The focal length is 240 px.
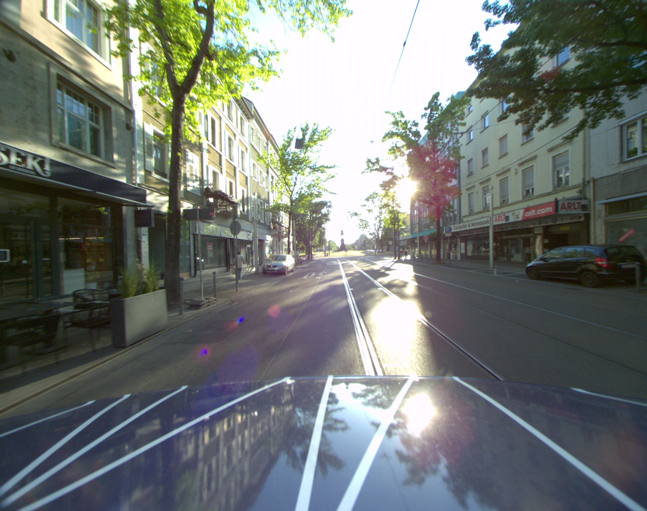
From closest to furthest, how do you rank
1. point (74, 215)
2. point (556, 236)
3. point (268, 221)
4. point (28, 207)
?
point (28, 207) < point (74, 215) < point (556, 236) < point (268, 221)

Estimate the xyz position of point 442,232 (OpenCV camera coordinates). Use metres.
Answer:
(13.98, -2.68, 28.03)

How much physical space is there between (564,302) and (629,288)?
450 centimetres

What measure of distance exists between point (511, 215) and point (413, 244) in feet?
91.6

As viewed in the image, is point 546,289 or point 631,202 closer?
point 546,289

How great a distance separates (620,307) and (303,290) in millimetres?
10157

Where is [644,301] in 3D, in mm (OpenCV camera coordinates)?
(9770, 1383, 7089)

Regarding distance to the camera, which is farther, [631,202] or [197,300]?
[631,202]

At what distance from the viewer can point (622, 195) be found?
1165cm

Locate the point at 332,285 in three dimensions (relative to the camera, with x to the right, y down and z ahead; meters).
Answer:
(0.46, 1.47, 12.02)

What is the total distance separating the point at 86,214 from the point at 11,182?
14.0 ft

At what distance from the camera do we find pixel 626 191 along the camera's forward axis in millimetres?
11435

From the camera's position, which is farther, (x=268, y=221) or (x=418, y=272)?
(x=268, y=221)

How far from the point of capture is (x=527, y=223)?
54.9ft

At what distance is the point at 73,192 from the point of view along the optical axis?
7317mm

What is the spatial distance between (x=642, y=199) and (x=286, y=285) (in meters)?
17.3

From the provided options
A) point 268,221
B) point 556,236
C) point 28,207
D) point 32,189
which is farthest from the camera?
point 268,221

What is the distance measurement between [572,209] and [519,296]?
31.7ft

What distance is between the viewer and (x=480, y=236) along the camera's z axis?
26.5m

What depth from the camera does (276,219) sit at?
107 feet

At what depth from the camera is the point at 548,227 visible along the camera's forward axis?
1580 centimetres

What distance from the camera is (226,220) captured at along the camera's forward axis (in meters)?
19.1

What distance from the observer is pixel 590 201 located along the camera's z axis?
13161mm
